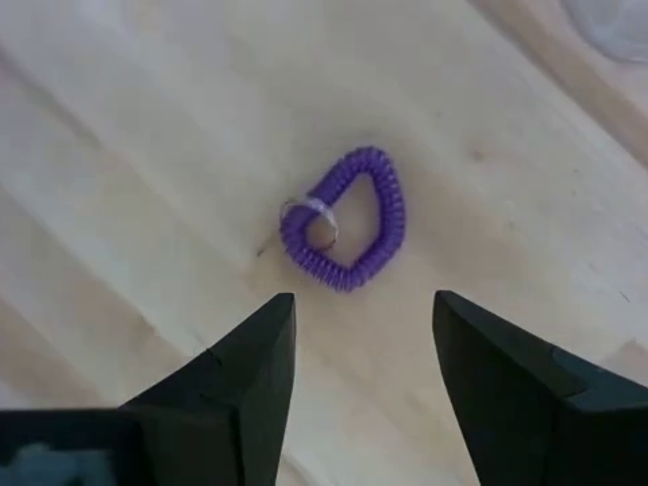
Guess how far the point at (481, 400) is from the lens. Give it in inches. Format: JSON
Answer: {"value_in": 3.3}
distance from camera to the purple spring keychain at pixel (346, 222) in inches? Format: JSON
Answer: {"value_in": 6.7}
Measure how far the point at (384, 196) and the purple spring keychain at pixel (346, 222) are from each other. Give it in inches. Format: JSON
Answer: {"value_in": 0.7}
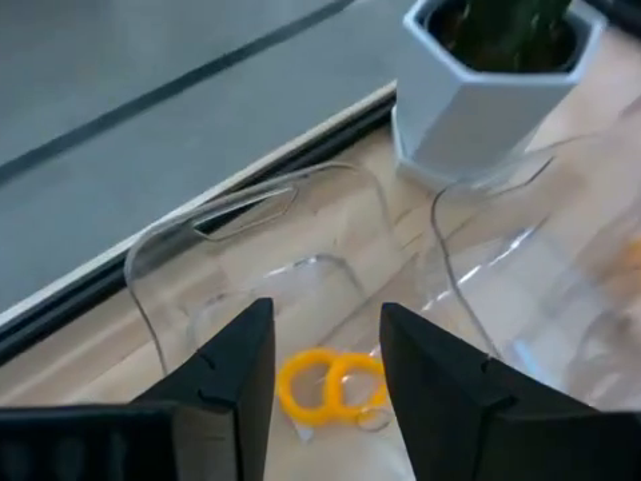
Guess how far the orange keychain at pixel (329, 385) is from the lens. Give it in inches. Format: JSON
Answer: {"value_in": 12.4}
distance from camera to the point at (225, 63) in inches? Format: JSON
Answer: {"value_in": 72.9}
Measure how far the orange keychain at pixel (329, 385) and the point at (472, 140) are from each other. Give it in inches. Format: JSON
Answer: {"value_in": 8.7}
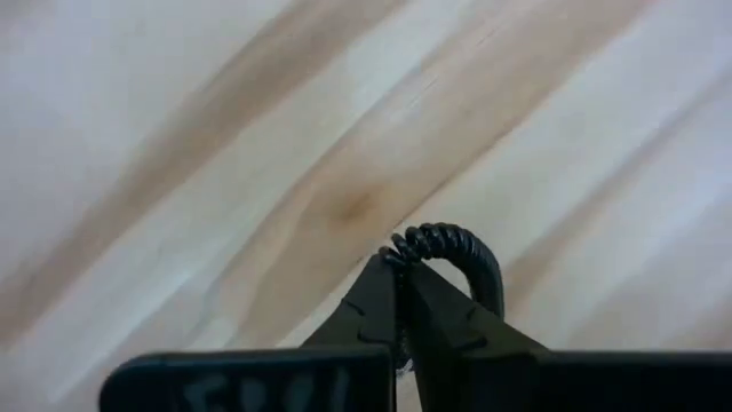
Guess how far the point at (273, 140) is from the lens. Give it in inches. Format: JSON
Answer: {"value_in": 5.4}
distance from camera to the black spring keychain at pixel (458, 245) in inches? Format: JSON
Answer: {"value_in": 4.1}
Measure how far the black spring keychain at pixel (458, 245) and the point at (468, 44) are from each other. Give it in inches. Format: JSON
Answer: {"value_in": 3.3}
